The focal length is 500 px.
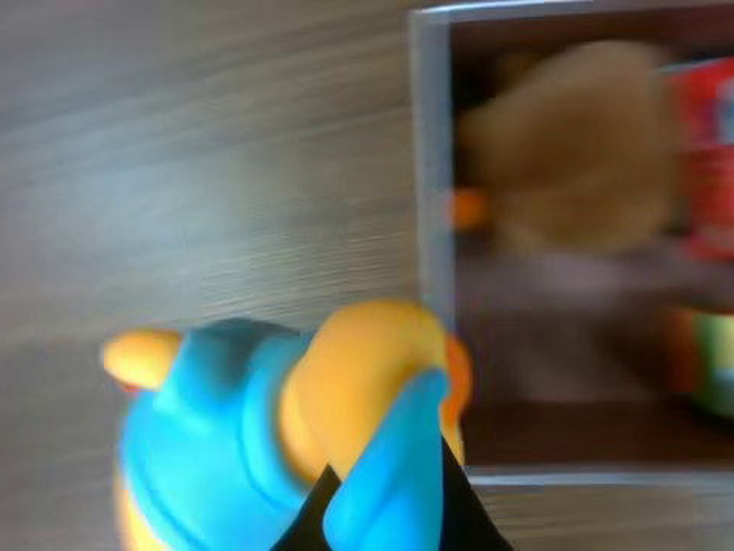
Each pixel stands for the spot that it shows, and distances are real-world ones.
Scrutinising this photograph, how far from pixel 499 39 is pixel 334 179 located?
0.395ft

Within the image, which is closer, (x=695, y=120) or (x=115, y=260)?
(x=695, y=120)

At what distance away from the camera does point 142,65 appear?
0.306 m

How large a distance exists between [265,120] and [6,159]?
170 mm

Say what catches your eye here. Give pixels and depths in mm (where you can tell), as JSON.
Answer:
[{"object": "brown plush", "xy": [581, 146], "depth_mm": 196}, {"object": "blue-and-orange toy", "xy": [268, 429]}, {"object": "container", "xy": [436, 230], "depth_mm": 201}]

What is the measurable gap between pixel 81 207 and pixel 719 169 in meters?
0.350

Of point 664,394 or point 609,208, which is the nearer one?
point 609,208

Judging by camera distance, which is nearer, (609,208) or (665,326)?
(609,208)

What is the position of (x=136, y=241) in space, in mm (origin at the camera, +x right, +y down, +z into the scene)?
(-142, -21, 315)

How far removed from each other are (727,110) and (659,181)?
4.7 cm

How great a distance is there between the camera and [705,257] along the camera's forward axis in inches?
10.44

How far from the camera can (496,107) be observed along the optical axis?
0.215 metres

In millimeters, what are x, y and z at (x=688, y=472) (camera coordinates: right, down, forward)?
(134, 82, 197)

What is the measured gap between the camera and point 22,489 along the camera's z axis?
0.340 m

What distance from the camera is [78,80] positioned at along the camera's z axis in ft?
1.026

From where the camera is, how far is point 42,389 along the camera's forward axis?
1.091 feet

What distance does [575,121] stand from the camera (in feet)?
0.639

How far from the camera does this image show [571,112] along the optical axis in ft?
0.639
